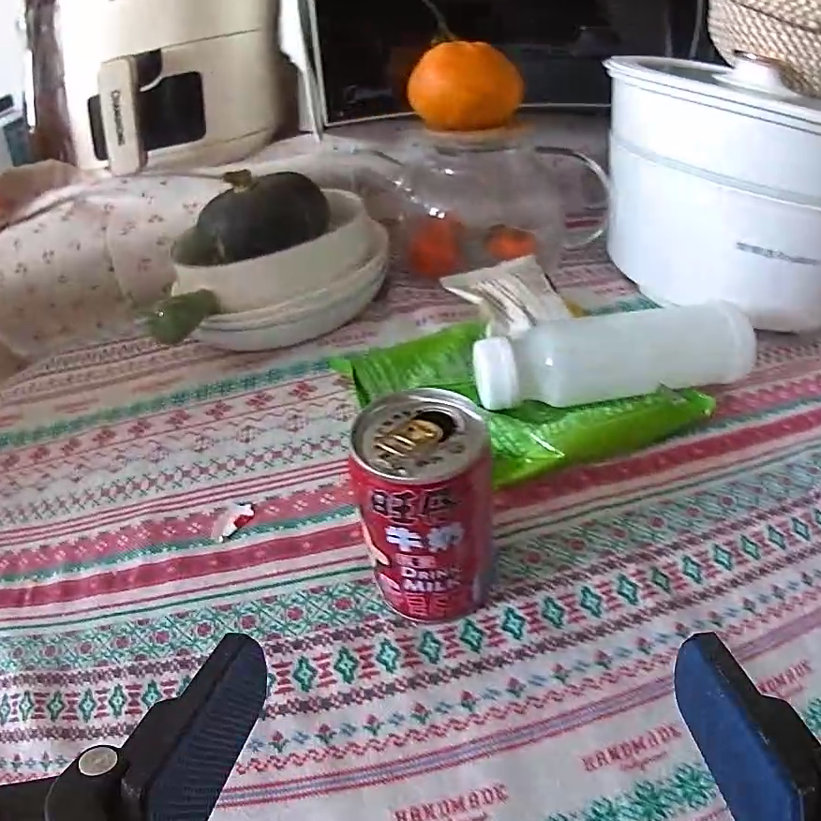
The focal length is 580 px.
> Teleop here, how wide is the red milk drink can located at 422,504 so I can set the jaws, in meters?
0.045 m or so.
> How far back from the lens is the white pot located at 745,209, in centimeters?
Estimated at 30.3 cm.
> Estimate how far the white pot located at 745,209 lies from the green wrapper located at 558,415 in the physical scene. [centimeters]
I get 18.7 cm.
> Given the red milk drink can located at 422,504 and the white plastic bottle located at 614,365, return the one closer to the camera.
The red milk drink can sits closer.
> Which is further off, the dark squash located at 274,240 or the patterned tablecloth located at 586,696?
My answer is the dark squash.
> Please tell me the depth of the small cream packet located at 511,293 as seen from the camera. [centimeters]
Looks like 35.8 cm.
